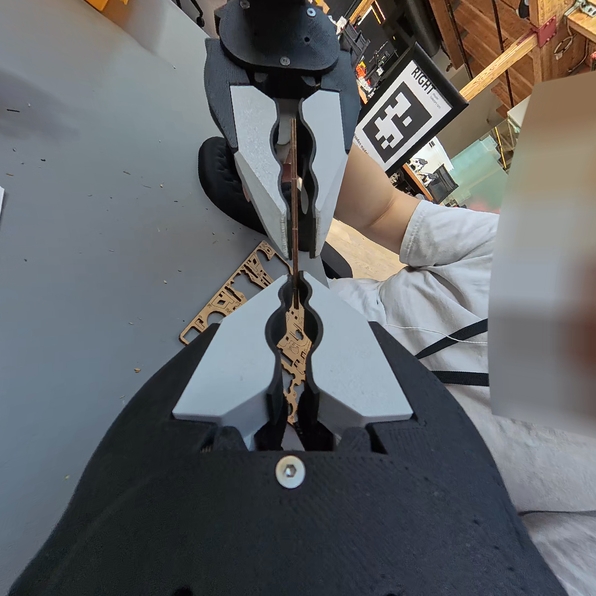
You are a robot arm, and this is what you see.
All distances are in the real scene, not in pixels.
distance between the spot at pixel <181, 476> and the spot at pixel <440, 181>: 3.91 meters
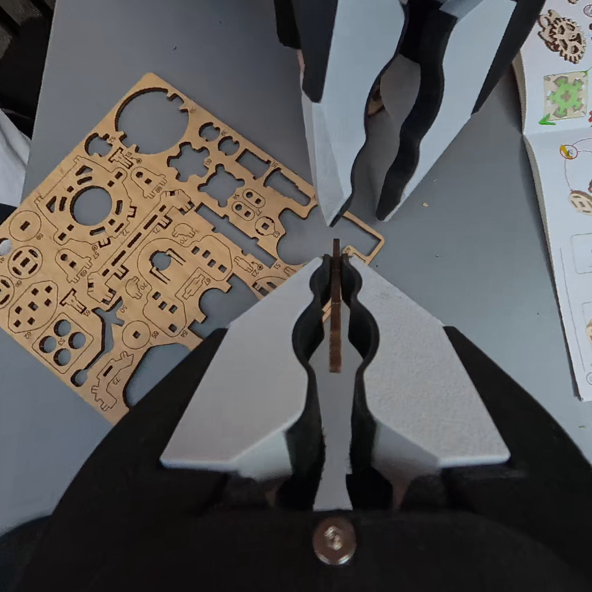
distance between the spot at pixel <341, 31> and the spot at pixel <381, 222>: 0.10 meters
